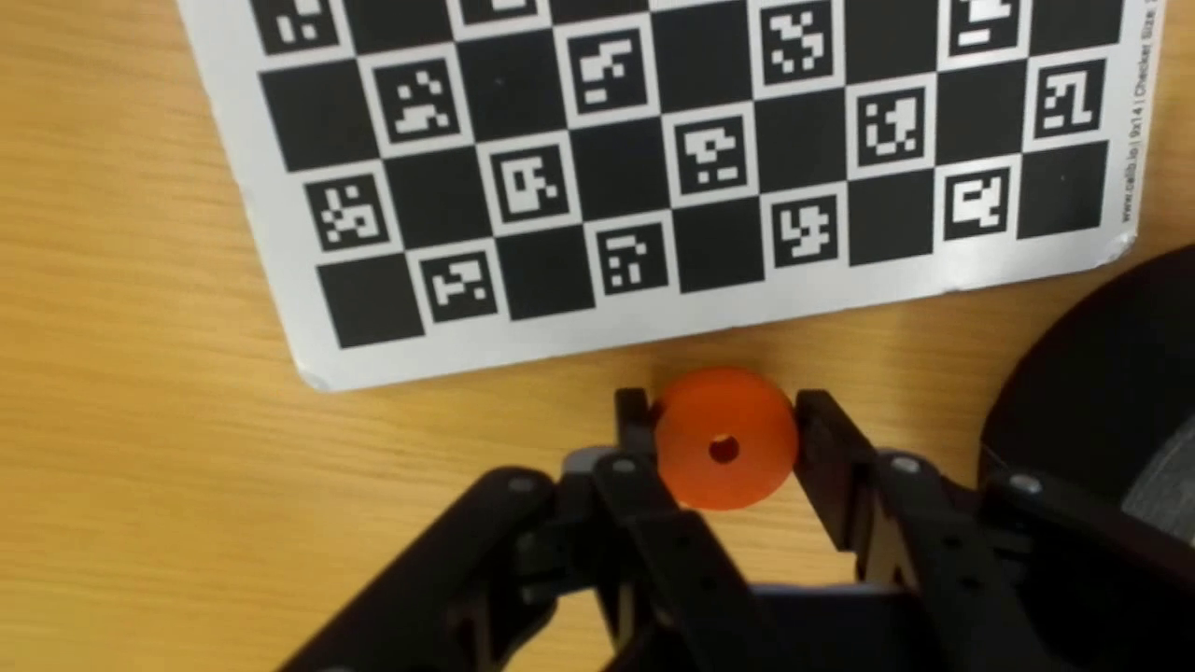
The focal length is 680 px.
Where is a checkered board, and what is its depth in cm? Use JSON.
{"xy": [554, 175], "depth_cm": 14.7}
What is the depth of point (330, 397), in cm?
18.3
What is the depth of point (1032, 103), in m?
0.149
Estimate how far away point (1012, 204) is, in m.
0.156
